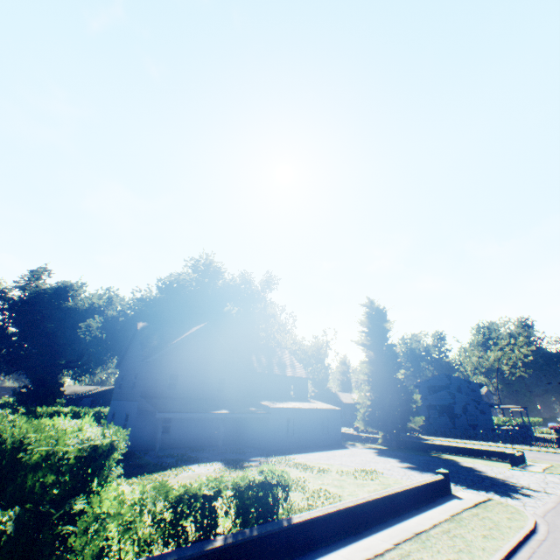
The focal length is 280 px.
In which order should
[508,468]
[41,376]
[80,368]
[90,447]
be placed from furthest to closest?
[80,368] > [41,376] > [508,468] > [90,447]

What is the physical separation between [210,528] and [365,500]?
219 inches

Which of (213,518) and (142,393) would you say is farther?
(142,393)

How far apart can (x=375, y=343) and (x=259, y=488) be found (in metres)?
26.8

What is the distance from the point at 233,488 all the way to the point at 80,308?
203 ft

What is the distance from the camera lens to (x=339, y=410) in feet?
103

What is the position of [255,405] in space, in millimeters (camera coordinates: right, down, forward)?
(-2442, 12297, 27422)

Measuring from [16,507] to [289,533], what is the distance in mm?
6182

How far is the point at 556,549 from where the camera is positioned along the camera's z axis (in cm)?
837

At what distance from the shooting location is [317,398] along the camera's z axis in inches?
2562

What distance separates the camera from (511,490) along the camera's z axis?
14188 mm

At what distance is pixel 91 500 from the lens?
5750 mm

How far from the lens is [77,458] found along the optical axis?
6.51 meters

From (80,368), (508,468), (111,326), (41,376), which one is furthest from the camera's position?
(80,368)

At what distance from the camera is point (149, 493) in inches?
253

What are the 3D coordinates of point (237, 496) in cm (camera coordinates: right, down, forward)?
(-114, 584, 755)

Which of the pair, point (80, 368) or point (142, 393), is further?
point (80, 368)

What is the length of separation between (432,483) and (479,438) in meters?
32.4

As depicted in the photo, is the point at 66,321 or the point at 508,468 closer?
the point at 508,468

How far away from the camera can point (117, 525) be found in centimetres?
583

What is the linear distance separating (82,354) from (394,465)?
63.6 metres

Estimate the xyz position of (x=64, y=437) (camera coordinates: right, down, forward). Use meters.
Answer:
(-5.07, 3.71, 6.59)

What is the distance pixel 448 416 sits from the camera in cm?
4362
